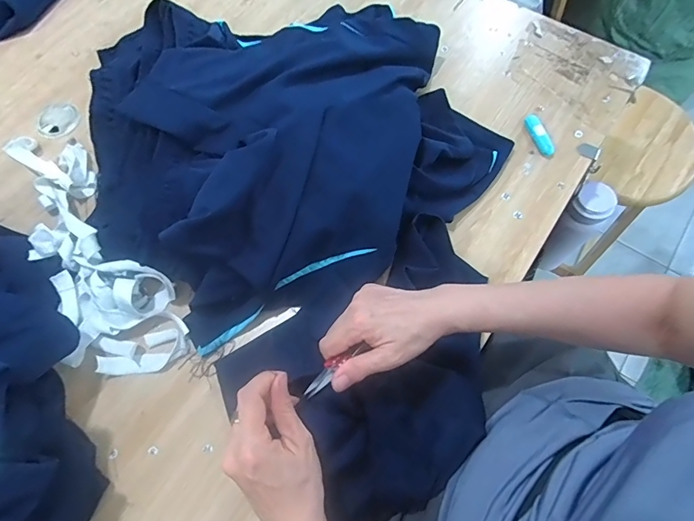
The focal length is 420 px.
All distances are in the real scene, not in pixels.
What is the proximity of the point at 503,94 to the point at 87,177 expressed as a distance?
2.047 ft

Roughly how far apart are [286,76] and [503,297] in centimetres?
36.7

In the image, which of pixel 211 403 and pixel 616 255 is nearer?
pixel 211 403

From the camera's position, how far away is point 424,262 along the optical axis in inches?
20.48

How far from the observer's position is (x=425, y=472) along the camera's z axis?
0.402 m

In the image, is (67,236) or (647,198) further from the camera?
(647,198)

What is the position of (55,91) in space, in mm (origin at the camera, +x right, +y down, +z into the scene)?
(-463, -268, 670)

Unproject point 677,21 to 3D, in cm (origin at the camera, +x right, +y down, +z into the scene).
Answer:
(94.9, -68.4, 121.1)

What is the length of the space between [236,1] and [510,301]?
66.8 centimetres

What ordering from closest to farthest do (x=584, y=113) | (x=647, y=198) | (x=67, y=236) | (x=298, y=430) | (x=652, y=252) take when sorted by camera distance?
(x=298, y=430) → (x=67, y=236) → (x=584, y=113) → (x=647, y=198) → (x=652, y=252)

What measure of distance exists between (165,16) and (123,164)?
0.673 ft

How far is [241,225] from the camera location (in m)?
0.451

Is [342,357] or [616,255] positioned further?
[616,255]

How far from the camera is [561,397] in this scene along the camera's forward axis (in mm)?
392

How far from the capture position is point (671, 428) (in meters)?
0.240

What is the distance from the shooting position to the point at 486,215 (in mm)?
564

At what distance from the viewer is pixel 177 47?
0.512 m

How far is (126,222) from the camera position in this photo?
0.493 meters

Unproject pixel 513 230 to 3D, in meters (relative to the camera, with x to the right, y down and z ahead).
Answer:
(0.222, -0.040, 0.561)

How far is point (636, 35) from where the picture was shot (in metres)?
1.293

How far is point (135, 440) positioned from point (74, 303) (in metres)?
0.179

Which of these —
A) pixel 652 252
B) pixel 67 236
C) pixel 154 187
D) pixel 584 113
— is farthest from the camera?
pixel 652 252

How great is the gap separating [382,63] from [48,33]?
580 mm
